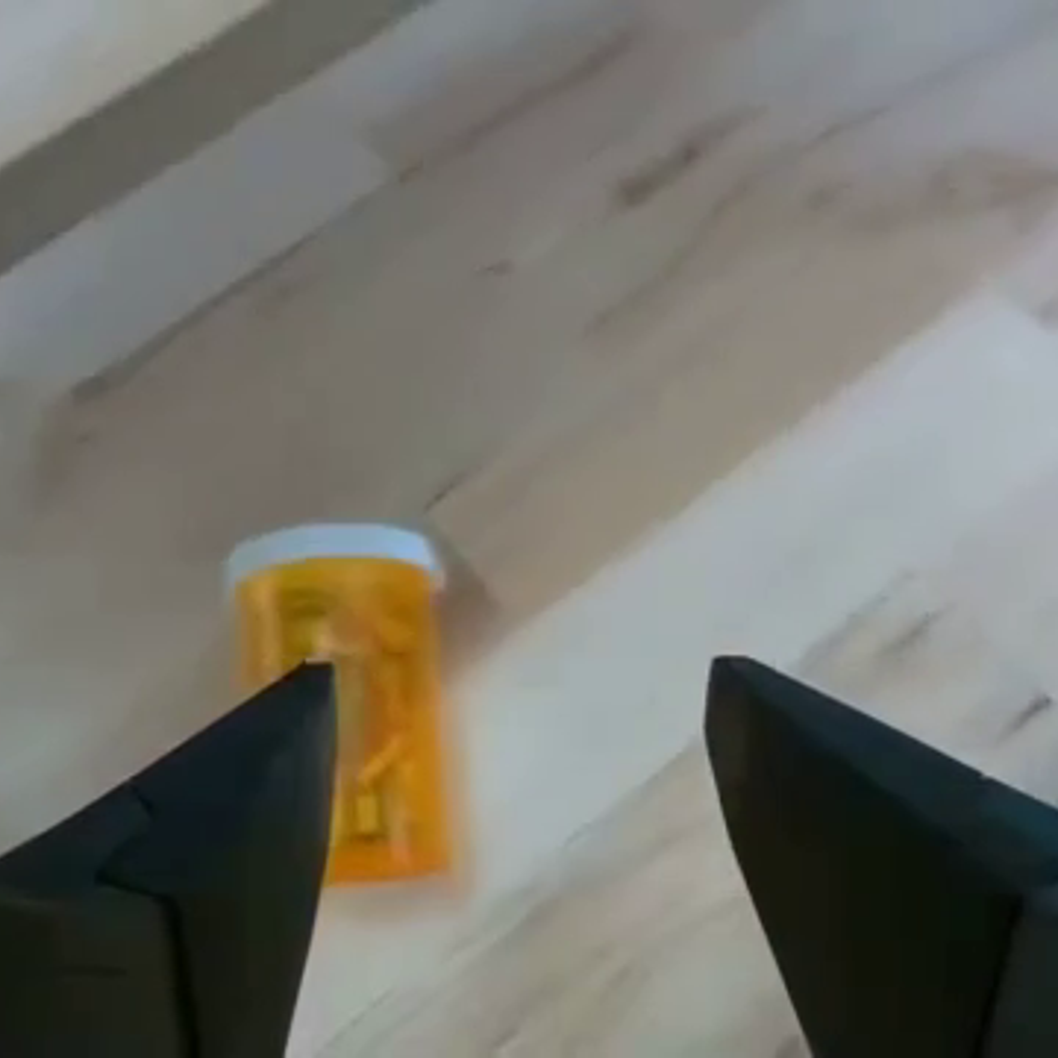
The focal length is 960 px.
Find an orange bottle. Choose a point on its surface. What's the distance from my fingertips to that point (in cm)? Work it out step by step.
Where the fingertips would meet: pixel (520, 703), depth ~ 11.0 cm
Orange bottle: pixel (336, 586), depth ~ 19.9 cm
Ahead = object depth - fingertip depth = 19.9 - 11.0 = 8.9 cm
Right of the fingertips ~ -3.0 cm
Down from the fingertips ~ -0.9 cm
Straight-line distance = sqrt(ahead**2 + right**2 + down**2) = sqrt(8.9**2 + (-3.0)**2 + (-0.9)**2) = 9.4 cm
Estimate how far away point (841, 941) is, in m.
0.08
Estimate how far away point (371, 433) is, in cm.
24.7
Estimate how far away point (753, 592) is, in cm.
21.8
